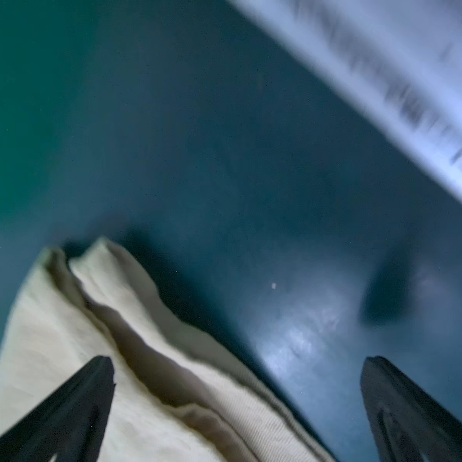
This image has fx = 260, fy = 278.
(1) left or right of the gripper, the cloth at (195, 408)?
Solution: Left.
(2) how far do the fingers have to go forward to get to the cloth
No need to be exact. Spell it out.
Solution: Twenty-two millimetres.
